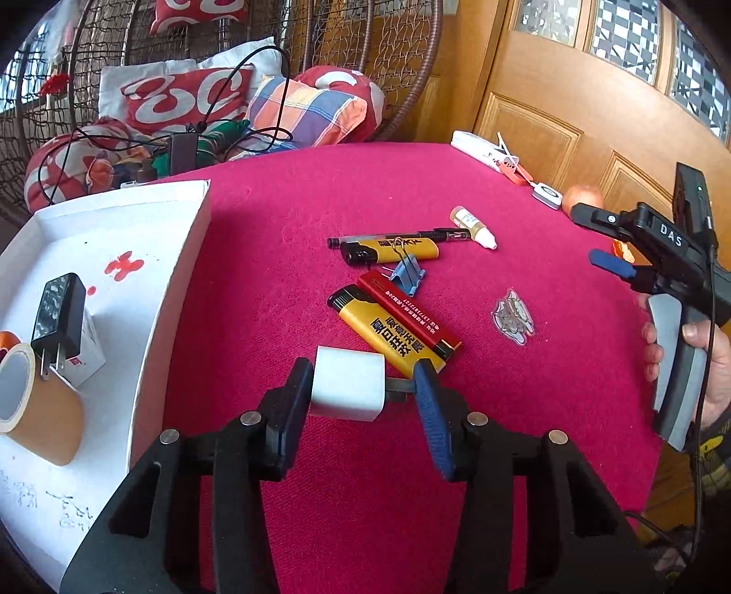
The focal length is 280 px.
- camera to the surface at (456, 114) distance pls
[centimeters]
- 54.3 centimeters
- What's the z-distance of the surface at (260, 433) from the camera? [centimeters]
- 7.2 centimeters
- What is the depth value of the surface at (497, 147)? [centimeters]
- 49.0 centimeters
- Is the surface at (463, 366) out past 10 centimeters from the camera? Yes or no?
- yes
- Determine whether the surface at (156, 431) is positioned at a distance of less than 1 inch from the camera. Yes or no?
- no
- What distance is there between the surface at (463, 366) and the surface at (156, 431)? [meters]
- 0.174 meters
